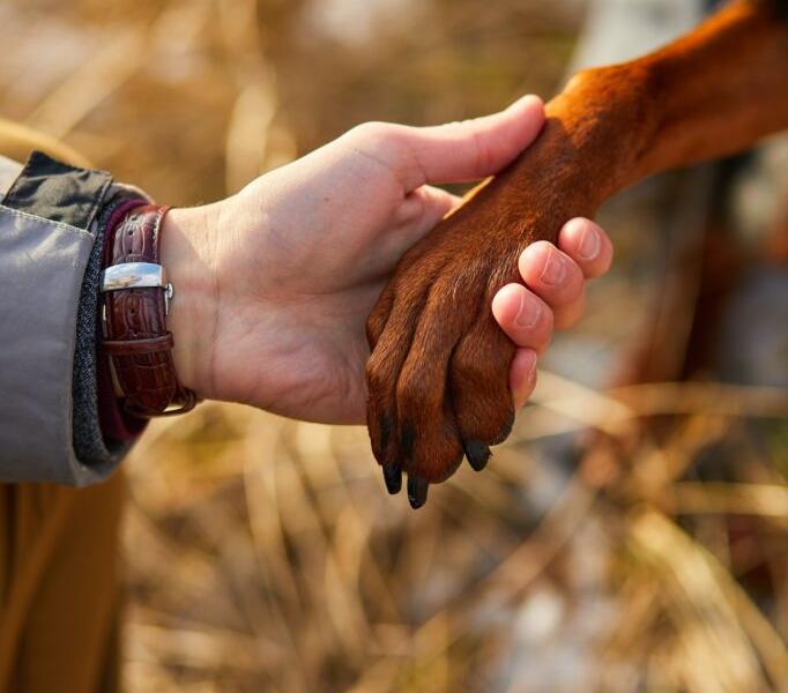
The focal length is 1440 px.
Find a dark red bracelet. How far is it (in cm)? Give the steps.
Pixel: (140, 315)
Edge pixels: (126, 205), (151, 415)
Size in the image = √((151 - 126)² + (415 - 205)²) = 211 px
Actual size ≈ 6.5 cm
Depth = focal length × actual size / size in the image = 1440 × 6.5 / 211 = 44.4 cm
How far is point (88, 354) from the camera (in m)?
0.430
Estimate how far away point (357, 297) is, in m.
0.480
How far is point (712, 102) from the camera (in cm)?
49.4
